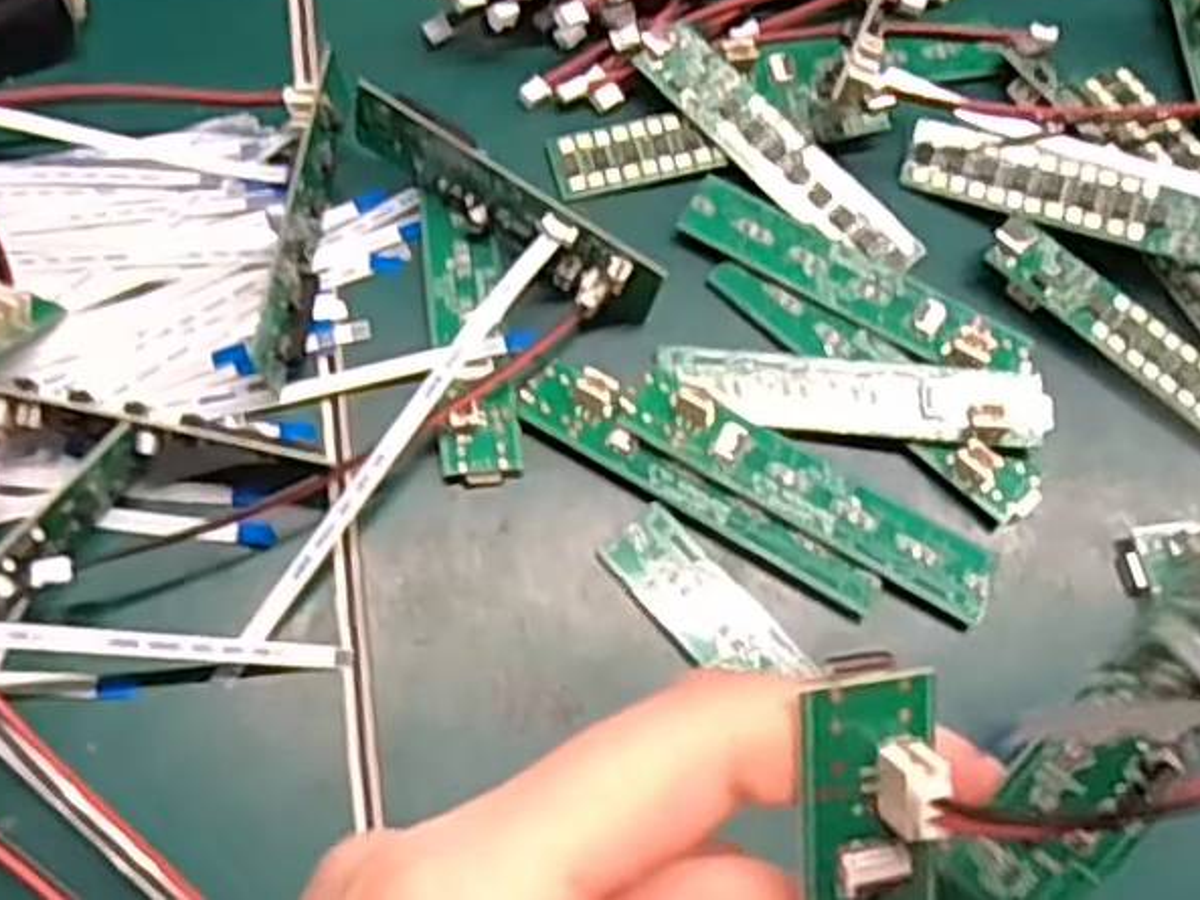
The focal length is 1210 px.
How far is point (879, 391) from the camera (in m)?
0.264
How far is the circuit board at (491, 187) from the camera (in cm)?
27.8
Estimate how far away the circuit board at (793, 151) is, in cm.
29.6
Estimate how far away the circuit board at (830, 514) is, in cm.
25.8
